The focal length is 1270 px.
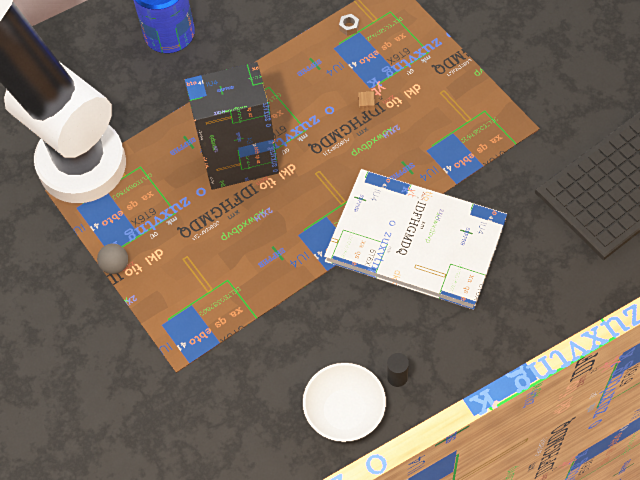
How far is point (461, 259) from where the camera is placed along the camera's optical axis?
163.4cm

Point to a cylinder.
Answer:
(397, 369)

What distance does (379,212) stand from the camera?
1.671 metres

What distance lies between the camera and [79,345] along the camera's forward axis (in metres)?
1.623

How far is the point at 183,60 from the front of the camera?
1.818m

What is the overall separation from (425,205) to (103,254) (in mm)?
423

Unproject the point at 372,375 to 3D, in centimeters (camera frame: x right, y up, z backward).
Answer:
(6.4, -16.5, -155.2)

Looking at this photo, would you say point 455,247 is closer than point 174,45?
Yes

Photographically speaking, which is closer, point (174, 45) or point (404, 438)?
point (404, 438)

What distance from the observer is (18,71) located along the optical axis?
1.449 metres

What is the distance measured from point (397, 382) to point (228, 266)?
275 mm

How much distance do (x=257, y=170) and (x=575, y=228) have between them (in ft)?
1.396

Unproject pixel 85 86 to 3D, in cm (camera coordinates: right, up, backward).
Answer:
(-29.2, 19.1, -158.5)

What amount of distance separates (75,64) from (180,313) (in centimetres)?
43.0

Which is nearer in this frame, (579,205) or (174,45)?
(579,205)

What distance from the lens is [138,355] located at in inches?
63.49

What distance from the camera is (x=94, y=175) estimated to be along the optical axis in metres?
1.693

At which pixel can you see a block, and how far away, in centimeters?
[366,101], 175.2 centimeters

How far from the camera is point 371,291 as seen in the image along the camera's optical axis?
163.9 centimetres
